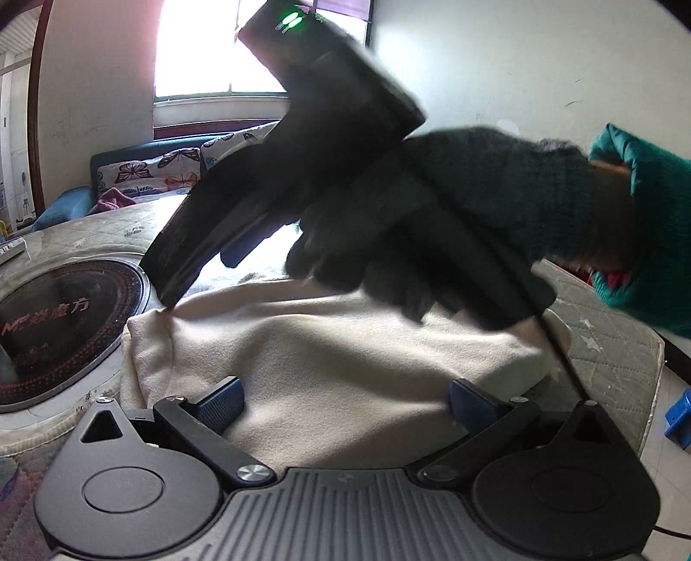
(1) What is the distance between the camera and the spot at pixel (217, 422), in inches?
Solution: 4.4 inches.
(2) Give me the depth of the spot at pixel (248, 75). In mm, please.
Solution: 2166 millimeters.
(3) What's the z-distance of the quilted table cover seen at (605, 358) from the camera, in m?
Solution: 0.219 meters.
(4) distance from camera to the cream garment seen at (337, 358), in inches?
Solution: 6.5 inches.
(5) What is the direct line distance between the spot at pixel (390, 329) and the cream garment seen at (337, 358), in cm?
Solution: 4.4 centimeters.
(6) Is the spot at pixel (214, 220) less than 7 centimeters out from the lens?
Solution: No.
